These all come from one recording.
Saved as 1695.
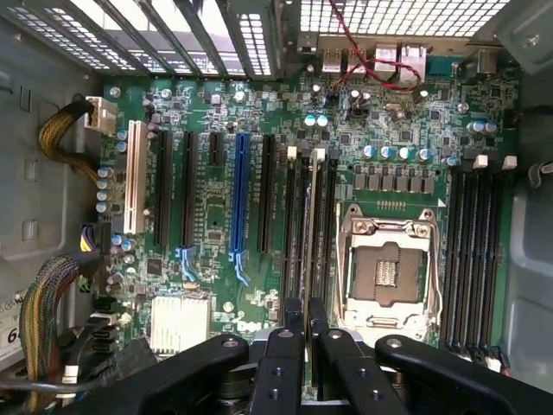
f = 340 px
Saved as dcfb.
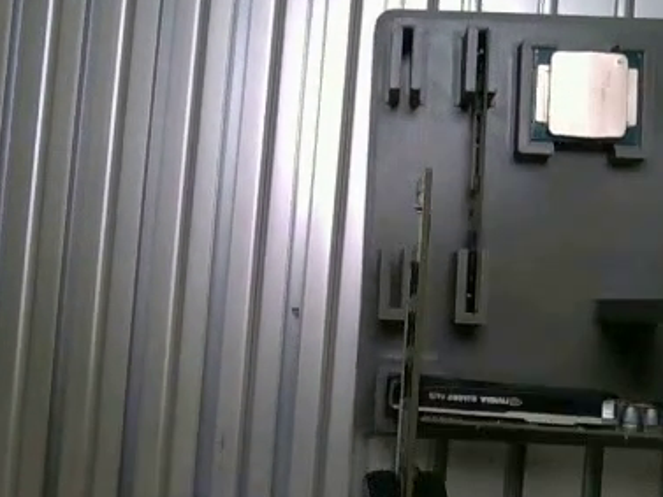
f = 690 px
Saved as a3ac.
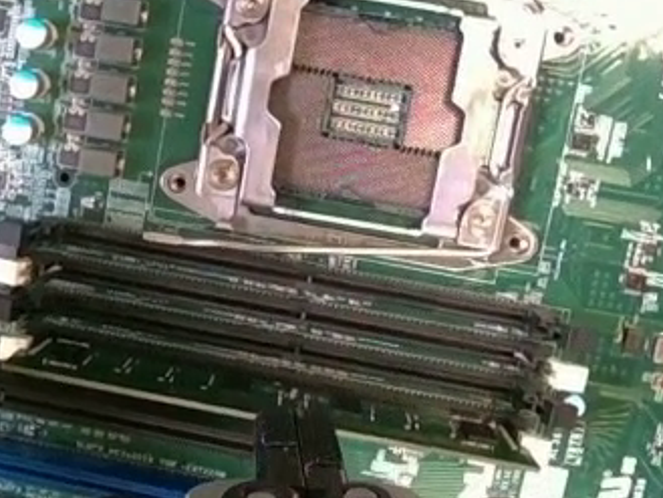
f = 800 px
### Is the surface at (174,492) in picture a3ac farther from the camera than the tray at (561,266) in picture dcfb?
No.

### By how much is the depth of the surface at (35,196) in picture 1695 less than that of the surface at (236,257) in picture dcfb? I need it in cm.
14.3 centimeters.

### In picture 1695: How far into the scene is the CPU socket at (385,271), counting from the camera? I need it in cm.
25.8 centimeters.

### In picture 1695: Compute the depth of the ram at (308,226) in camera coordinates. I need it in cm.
25.8 centimeters.

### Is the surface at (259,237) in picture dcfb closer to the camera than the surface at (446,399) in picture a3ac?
No.

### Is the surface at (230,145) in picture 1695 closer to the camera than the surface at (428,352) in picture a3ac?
No.

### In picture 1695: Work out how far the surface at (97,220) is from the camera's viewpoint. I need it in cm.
27.6 centimeters.

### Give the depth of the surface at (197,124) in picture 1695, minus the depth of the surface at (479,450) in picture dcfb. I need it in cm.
-7.8 centimeters.

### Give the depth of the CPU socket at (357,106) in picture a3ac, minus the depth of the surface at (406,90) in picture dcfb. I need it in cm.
-14.6 centimeters.

